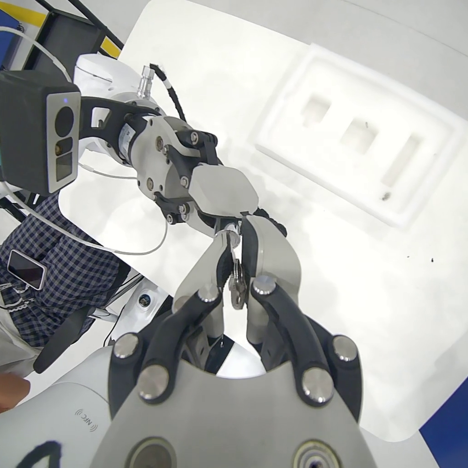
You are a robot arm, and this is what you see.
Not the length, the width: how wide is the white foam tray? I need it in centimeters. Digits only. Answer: 21.9
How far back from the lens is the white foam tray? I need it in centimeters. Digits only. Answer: 37.6
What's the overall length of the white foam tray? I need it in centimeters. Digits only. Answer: 31.9
